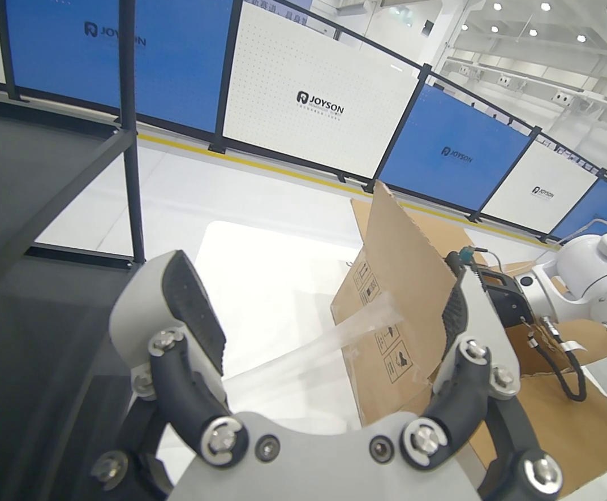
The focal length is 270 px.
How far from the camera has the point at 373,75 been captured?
2.105m

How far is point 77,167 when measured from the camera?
400mm

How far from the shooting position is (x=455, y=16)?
4.058m

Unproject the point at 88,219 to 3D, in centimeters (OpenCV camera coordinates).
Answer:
(-105.0, -15.3, 135.8)

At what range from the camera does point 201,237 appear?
1494mm

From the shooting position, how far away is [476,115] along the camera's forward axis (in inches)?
92.51

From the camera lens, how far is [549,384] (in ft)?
0.975

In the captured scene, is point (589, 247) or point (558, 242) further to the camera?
point (558, 242)

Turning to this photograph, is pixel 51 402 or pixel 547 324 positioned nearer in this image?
pixel 547 324

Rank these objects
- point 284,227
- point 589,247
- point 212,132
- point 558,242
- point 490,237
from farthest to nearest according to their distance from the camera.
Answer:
point 558,242
point 490,237
point 212,132
point 284,227
point 589,247

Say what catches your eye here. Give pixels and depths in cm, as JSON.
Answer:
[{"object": "box", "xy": [397, 276], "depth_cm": 32.0}]

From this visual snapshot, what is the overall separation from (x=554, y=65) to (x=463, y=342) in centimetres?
650.9

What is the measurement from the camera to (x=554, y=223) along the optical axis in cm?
319.0

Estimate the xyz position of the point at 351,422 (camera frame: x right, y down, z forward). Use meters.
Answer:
(0.067, 0.247, 0.370)

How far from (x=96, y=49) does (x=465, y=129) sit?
299.5cm

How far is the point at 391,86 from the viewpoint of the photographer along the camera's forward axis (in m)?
2.169

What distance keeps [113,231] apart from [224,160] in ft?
3.770

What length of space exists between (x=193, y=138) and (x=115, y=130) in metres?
2.052
